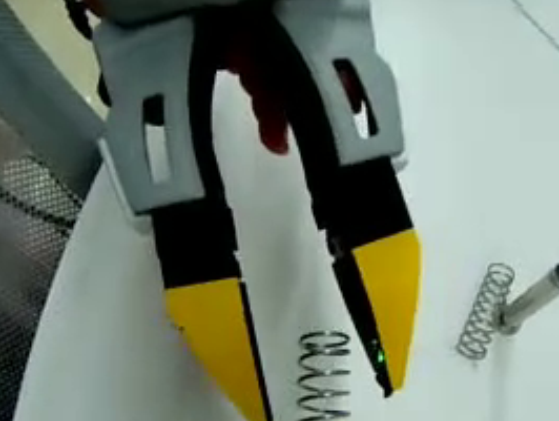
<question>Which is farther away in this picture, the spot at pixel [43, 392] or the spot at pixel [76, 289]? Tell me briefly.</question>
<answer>The spot at pixel [76, 289] sits farther back.</answer>
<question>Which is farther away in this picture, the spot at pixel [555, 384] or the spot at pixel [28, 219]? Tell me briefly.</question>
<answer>The spot at pixel [28, 219] sits farther back.</answer>
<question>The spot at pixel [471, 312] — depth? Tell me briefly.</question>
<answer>That's 20.4 cm.</answer>
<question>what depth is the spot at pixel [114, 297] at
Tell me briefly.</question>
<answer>It's about 21.0 cm away.</answer>
